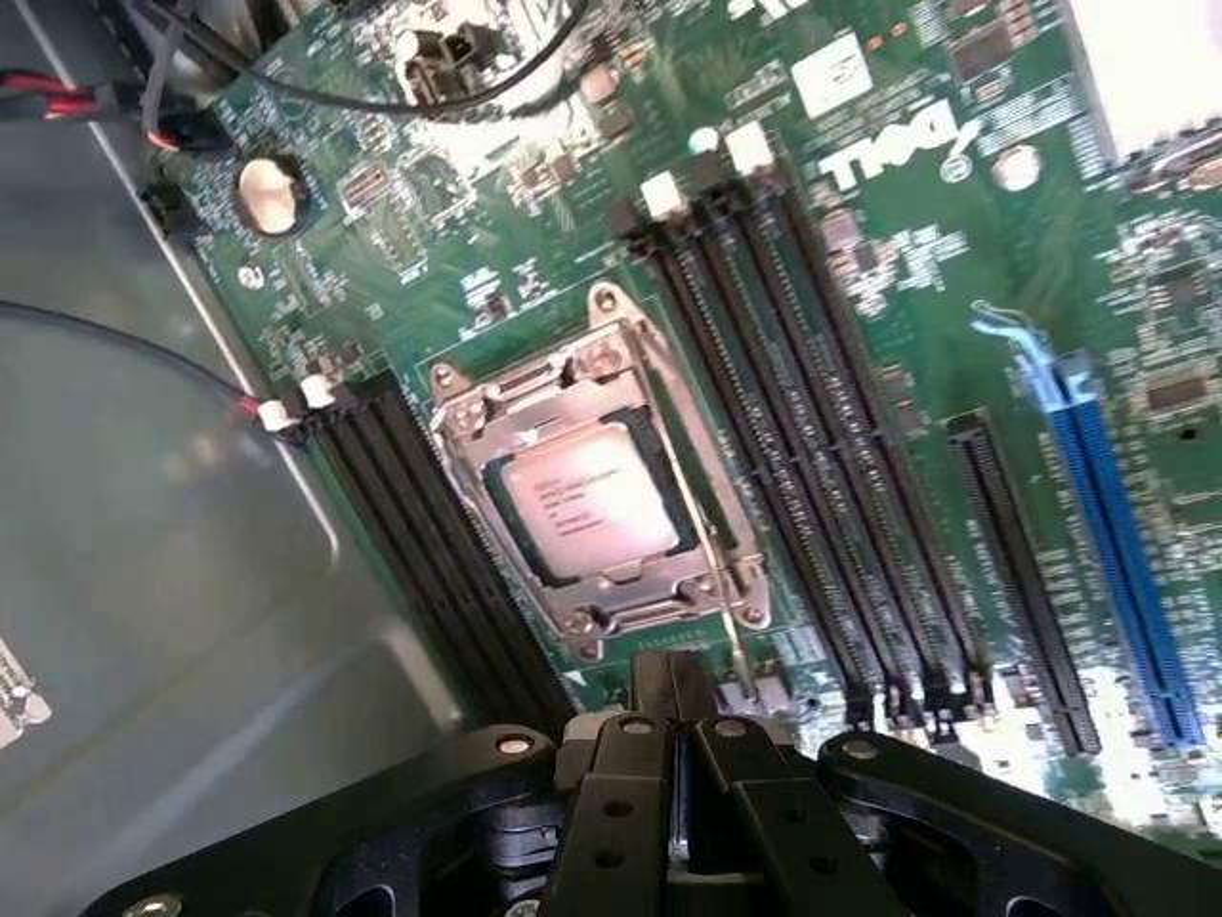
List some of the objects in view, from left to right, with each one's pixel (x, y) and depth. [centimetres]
- black cable: [119, 337]; 20.7 cm
- black cable: [170, 39]; 17.9 cm
- black expansion slot: [384, 463]; 23.5 cm
- black cable: [537, 60]; 16.4 cm
- metal CPU socket: [589, 463]; 20.4 cm
- black RAM slot: [757, 371]; 18.3 cm
- black expansion slot: [789, 511]; 19.4 cm
- black RAM slot: [793, 344]; 17.7 cm
- green motherboard: [842, 226]; 16.6 cm
- black RAM slot: [846, 344]; 17.3 cm
- black RAM slot: [972, 446]; 16.6 cm
- blue PCIe slot: [1062, 390]; 15.0 cm

